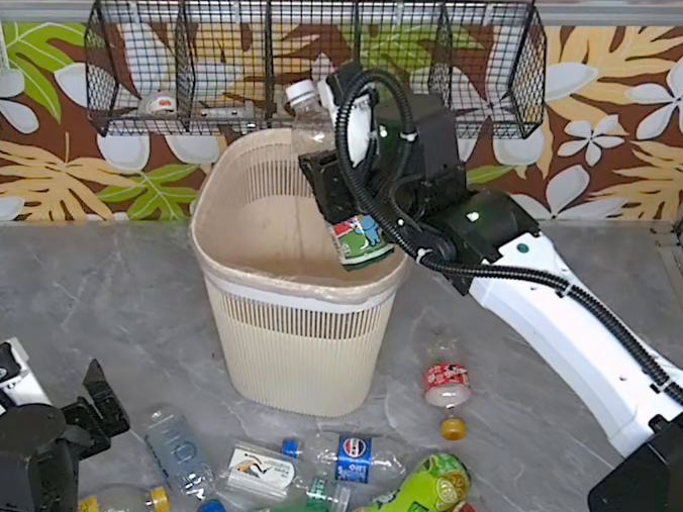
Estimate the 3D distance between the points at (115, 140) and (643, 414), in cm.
88.3
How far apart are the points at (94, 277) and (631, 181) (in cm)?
87.1
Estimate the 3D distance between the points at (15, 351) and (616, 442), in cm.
51.3
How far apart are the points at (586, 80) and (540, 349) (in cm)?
61.9
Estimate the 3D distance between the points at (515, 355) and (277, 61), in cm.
53.3
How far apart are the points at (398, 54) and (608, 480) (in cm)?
63.8
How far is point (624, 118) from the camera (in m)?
1.097
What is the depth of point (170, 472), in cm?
90.2
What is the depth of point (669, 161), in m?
1.157
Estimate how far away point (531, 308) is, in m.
0.571
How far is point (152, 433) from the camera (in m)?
0.935
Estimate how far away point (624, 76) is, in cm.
104.1
